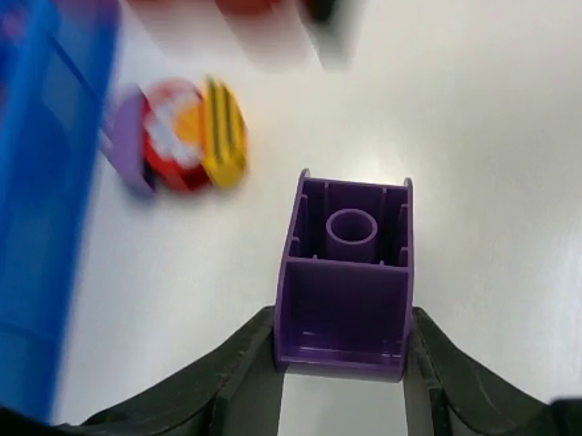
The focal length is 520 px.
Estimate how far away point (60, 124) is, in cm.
30.0
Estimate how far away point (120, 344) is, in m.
0.300
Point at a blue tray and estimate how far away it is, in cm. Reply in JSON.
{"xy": [1, 323], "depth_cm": 24.6}
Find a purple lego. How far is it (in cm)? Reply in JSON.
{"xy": [342, 321], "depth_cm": 13.1}
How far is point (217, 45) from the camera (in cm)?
37.3
